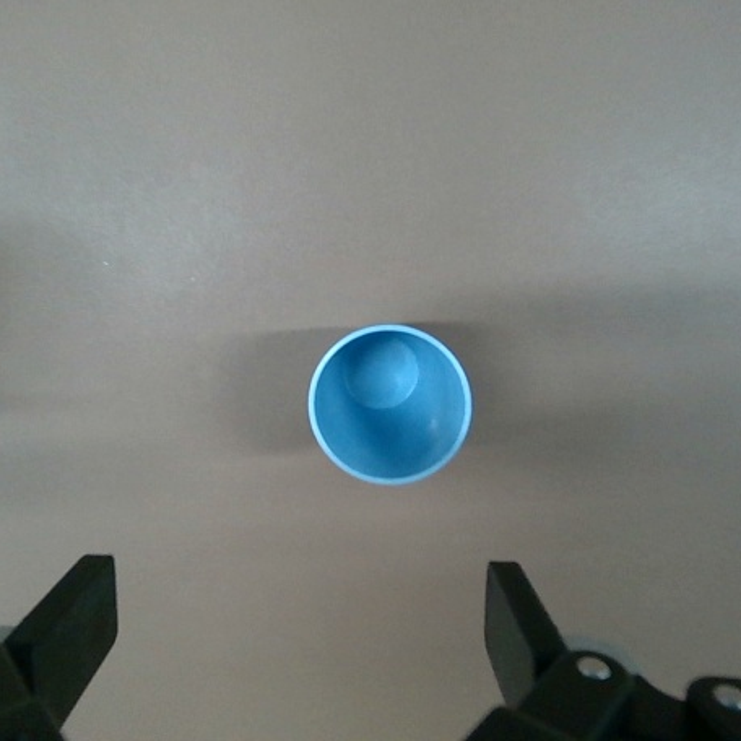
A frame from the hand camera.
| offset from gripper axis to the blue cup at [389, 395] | right: 41 millimetres and up: 16 millimetres |
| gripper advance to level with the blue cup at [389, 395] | 249 millimetres |
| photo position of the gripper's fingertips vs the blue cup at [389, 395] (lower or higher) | lower |
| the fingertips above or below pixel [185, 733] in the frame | above |
